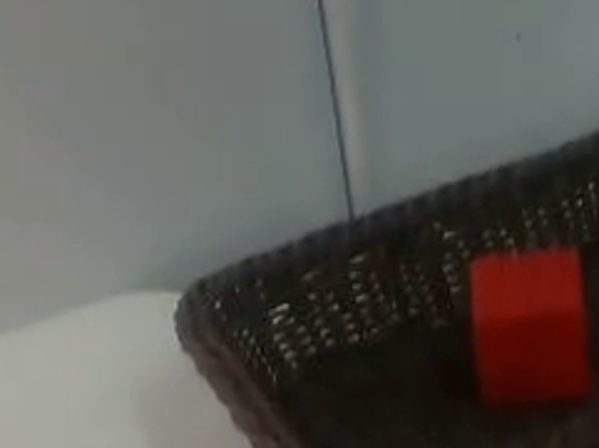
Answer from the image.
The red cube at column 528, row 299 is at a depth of 65.9 cm.
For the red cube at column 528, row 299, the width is 4.8 cm.
